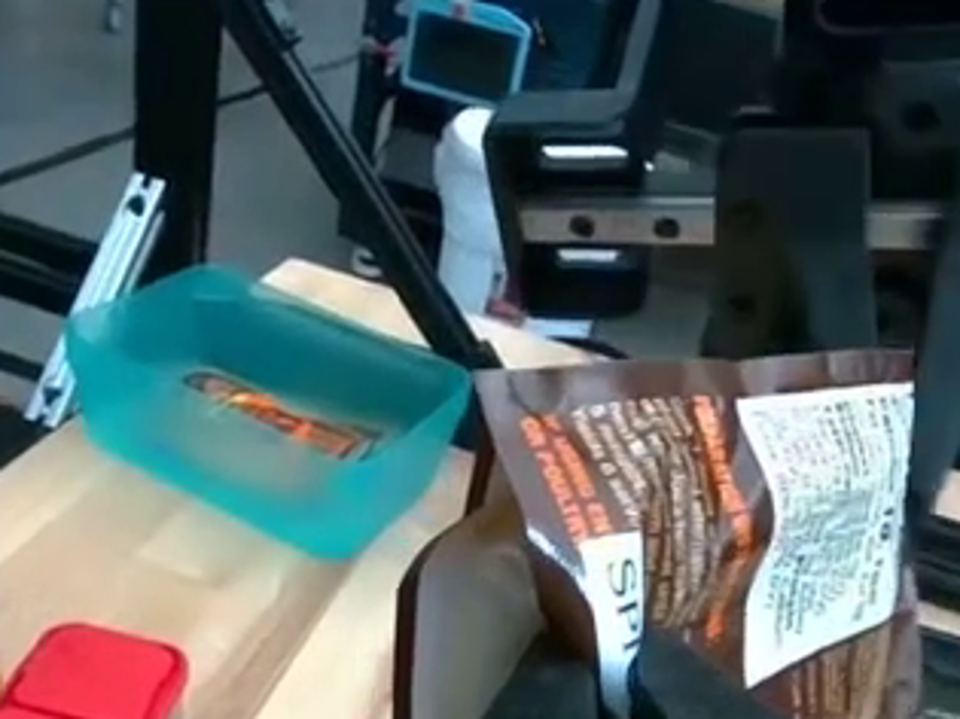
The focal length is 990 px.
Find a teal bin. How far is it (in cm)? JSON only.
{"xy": [291, 370], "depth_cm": 59.4}
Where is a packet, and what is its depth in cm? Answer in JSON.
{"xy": [711, 473], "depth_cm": 11.9}
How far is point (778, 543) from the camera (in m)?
0.126
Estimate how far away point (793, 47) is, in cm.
20.8
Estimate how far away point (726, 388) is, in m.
0.122
